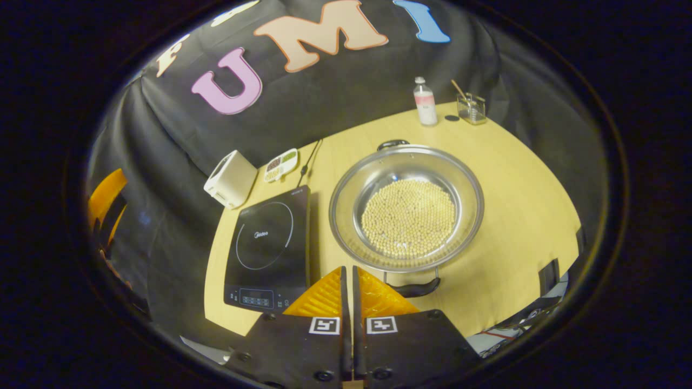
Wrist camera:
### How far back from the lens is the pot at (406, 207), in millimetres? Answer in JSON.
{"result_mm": 341}

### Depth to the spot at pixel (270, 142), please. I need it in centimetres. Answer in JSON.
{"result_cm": 64.4}

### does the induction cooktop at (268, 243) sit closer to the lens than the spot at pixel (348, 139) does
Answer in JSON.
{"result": true}

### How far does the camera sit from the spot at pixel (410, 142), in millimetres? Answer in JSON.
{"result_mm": 468}

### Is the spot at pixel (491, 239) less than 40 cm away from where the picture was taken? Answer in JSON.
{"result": true}

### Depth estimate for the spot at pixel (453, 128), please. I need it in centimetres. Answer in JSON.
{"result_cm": 44.2}

